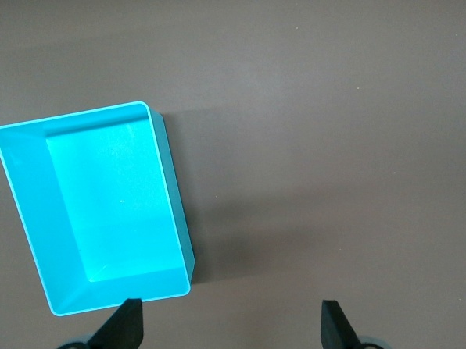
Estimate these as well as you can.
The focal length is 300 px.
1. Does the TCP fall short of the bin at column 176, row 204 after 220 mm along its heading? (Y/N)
Y
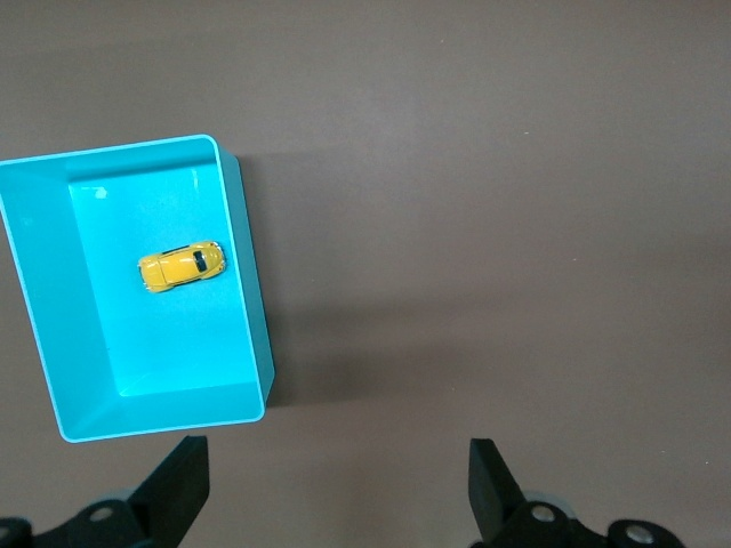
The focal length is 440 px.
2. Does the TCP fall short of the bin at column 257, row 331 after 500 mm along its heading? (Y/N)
N
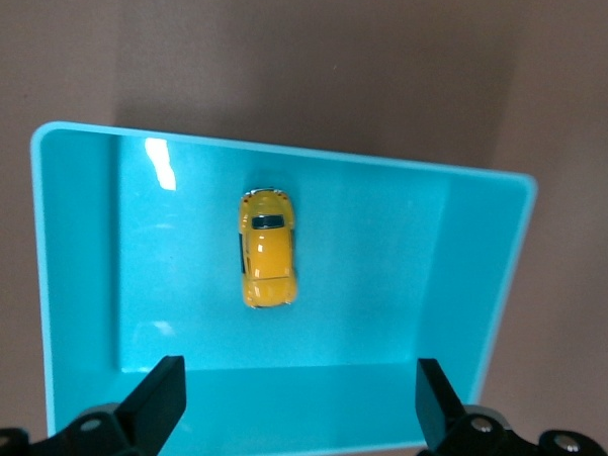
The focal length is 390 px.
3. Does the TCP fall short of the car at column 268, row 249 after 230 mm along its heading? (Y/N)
N
